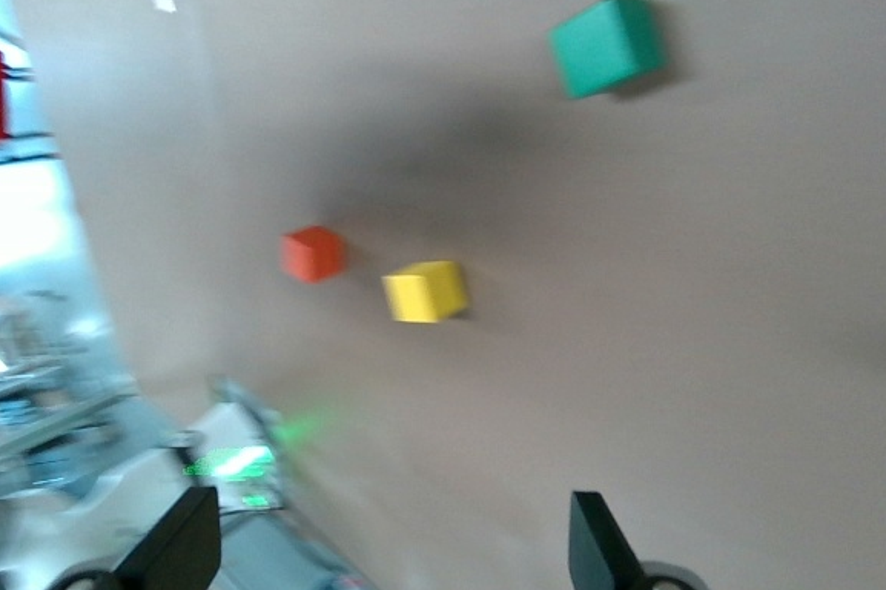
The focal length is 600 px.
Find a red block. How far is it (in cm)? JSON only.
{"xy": [310, 249], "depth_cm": 69.3}
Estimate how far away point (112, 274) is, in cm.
136.5
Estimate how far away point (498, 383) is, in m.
0.622
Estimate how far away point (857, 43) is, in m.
0.330
